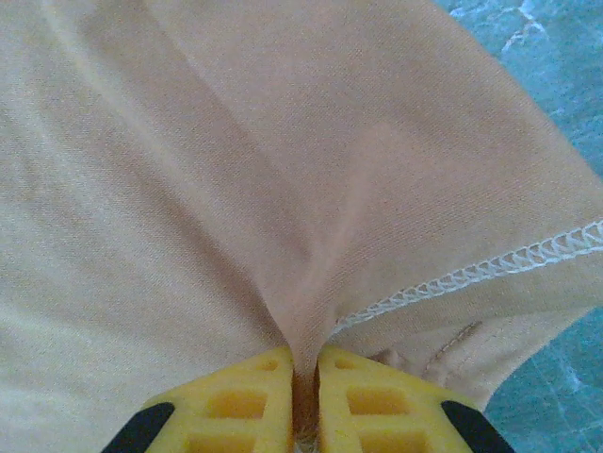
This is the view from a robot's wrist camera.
From the camera's point of view, is the surface at (361, 55) more than 130 millimeters away? No
What is the distance between the camera and the stitched hem near (490, 269) in mm? Roughly is fine. 85 millimeters
So how far away from us is the surface at (324, 390) in this picture in mm? Roughly is fine. 69 millimeters
The surface at (314, 59) is less than 120 millimeters from camera, true? Yes
